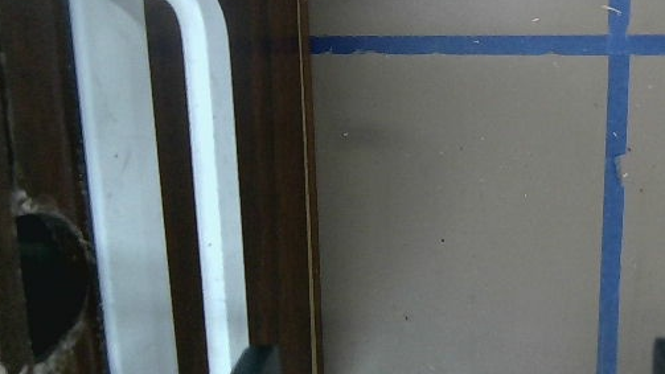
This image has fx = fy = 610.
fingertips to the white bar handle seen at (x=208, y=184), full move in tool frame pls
0.070 m left, 0.042 m up, 0.013 m forward
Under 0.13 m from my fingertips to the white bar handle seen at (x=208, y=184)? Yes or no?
yes
